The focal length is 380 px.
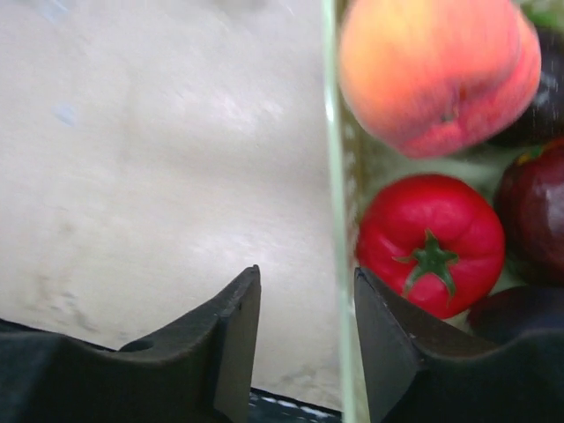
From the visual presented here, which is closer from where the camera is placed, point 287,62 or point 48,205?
point 287,62

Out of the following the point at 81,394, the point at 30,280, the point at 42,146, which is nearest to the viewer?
the point at 81,394

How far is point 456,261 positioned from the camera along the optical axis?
186 mm

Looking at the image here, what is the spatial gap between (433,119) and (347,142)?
0.224 ft

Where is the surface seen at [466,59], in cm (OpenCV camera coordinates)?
(6.2, -5.1, 12.4)

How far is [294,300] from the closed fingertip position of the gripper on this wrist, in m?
0.139

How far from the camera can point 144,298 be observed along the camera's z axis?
1.010 ft

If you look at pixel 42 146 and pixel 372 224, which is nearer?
pixel 372 224

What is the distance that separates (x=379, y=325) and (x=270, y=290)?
7.34 inches

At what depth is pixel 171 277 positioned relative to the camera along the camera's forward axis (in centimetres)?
29.9

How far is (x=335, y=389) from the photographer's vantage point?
11.34 inches

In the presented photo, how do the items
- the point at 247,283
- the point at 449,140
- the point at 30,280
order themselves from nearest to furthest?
the point at 247,283, the point at 449,140, the point at 30,280

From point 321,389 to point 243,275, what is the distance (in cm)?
19.4

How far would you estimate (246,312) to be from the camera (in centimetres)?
12.4

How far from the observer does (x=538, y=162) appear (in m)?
0.186

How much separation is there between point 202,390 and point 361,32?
0.407 ft

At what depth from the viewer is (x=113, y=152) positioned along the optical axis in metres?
0.290

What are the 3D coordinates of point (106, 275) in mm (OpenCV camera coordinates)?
(-138, 50, 311)

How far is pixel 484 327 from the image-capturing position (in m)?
0.172

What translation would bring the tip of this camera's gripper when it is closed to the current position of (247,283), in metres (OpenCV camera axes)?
(-0.021, -0.005, -0.021)

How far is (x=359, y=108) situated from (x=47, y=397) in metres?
0.135

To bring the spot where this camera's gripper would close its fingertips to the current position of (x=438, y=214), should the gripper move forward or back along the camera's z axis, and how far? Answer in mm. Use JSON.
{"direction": "forward", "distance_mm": 36}

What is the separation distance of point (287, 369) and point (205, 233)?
0.122 m

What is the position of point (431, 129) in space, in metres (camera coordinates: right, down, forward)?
(0.059, -0.032, 0.147)

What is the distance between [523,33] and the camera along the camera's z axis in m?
0.127

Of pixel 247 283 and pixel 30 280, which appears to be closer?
pixel 247 283

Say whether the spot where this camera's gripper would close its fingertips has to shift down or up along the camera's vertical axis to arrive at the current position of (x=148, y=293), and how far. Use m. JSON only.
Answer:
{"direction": "down", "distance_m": 0.036}
